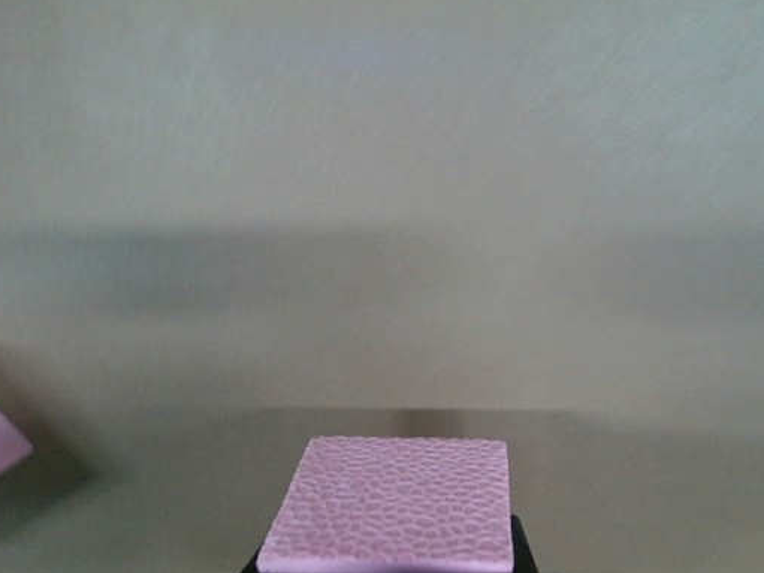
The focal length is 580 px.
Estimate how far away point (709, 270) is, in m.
0.201
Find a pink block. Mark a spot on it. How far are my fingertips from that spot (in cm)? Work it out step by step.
Where the fingertips would meet: pixel (399, 540), depth ~ 16.4 cm
Pink block: pixel (384, 560), depth ~ 12.0 cm
Forward = object depth - fingertip depth = 12.0 - 16.4 = -4.4 cm
Right of the fingertips ~ 0.0 cm
Down from the fingertips ~ -1.2 cm
Straight-line distance = sqrt(forward**2 + right**2 + down**2) = sqrt((-4.4)**2 + 0.0**2 + (-1.2)**2) = 4.6 cm
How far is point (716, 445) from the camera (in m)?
0.218
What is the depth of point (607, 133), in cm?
19.1
